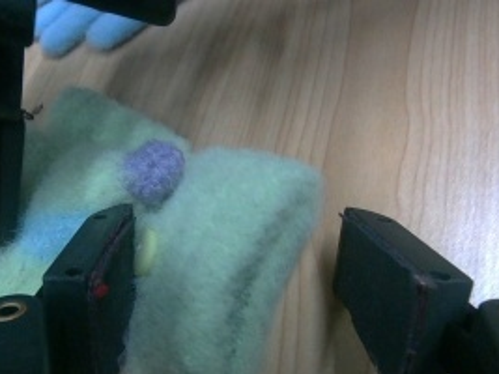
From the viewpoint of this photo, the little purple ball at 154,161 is 102mm away.
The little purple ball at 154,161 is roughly 16mm across.
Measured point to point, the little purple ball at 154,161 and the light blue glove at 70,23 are 131mm apart.
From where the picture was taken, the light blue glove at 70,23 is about 192mm away.
